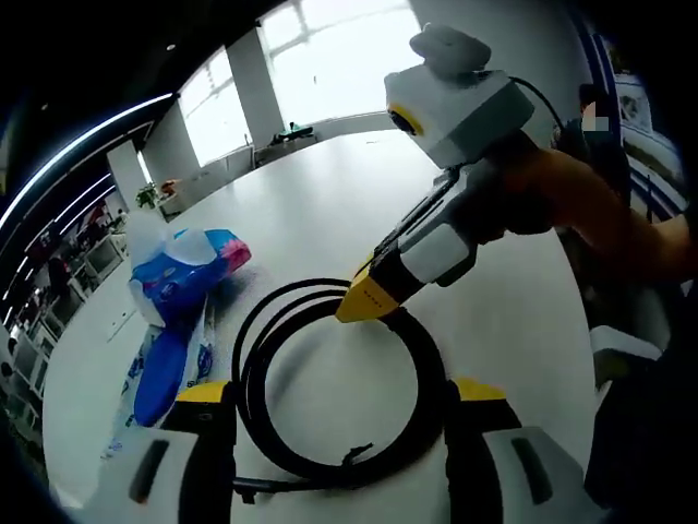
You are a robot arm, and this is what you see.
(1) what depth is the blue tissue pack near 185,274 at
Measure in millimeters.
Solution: 184mm
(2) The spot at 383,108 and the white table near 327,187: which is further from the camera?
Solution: the spot at 383,108
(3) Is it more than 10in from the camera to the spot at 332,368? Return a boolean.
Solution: false
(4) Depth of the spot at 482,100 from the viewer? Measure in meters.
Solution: 0.063m
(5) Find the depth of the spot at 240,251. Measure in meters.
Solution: 0.241m
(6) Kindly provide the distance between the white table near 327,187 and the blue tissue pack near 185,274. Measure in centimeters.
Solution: 38.0cm
